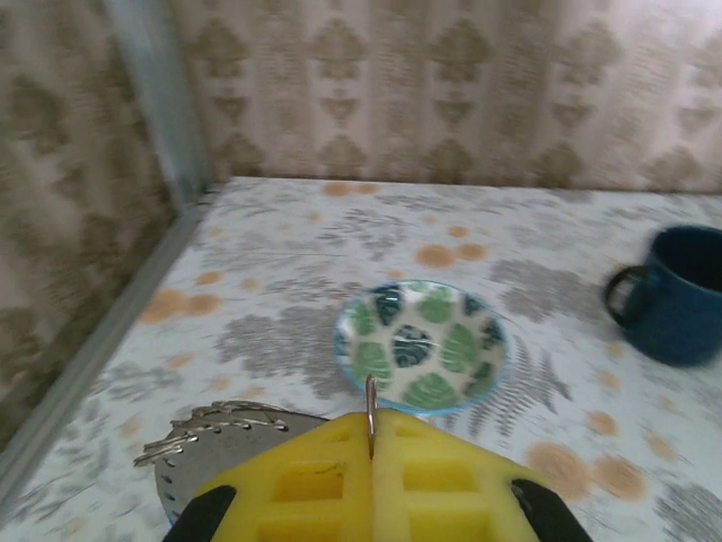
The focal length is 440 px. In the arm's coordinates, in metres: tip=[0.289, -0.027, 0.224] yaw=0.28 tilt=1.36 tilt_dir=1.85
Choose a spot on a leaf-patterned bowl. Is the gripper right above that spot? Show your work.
Leaf-patterned bowl: at (432, 344)
Going straight down, the gripper lands: below the picture
Error right in the picture: about 0.053 m
Error up in the picture: about 0.196 m
Picture right, in the arm's axes = (cos(yaw), sin(yaw)) = (cos(0.28), sin(0.28)) = (0.961, 0.276)
Picture up, in the arm's axes = (-sin(yaw), cos(yaw)) = (-0.276, 0.961)
Move = error right * picture right + error up * picture up = 0.053 * (0.961, 0.276) + 0.196 * (-0.276, 0.961) = (-0.003, 0.203) m
New position = tip + move = (0.289, -0.027) + (-0.003, 0.203) = (0.286, 0.176) m
Length of the move = sqrt((-0.003)^2 + 0.203^2) = 0.203 m
Lined up (within 0.02 m)? 0.203 >= 0.02, so no
